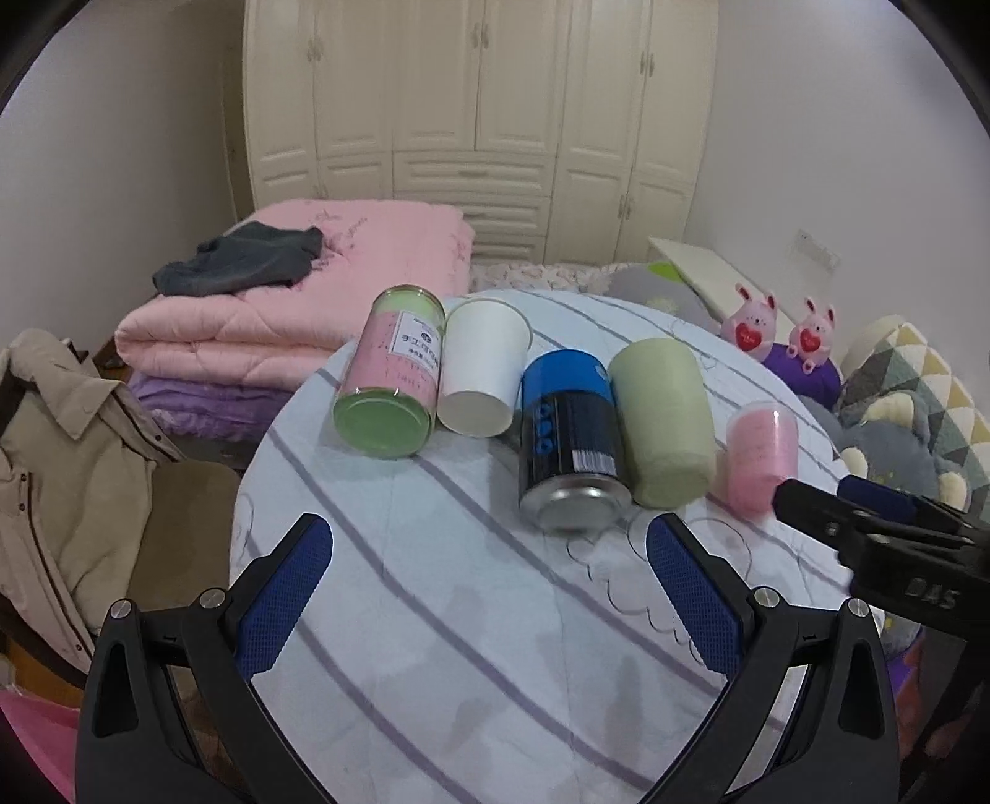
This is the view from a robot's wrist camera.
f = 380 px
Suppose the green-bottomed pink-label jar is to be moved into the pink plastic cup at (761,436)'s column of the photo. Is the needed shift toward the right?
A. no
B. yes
B
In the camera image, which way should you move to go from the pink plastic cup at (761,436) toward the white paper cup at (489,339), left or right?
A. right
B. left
B
